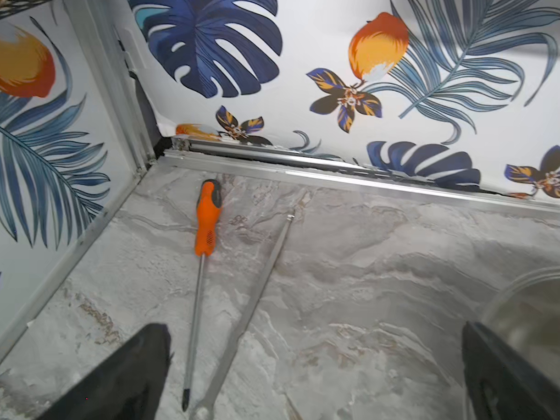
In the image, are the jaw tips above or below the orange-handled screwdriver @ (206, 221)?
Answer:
The jaw tips appear below the orange-handled screwdriver @ (206, 221) in the image.
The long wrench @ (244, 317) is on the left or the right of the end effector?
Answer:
Compared with the jaws, the long wrench @ (244, 317) is off to the left.
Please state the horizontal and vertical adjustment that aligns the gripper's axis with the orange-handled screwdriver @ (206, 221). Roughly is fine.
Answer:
The alignment correction needed for the orange-handled screwdriver @ (206, 221) in the tool frame is 0.14 m to the left and 0.15 m down.
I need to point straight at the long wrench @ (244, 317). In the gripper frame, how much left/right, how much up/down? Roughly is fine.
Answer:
The sideways and vertical offset from the gripper's axis to the long wrench @ (244, 317) is 0.08 m to the left and 0.20 m down.
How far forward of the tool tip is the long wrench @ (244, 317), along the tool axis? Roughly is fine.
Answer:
The axial distance from the jaws to the long wrench @ (244, 317) is 0.16 m.
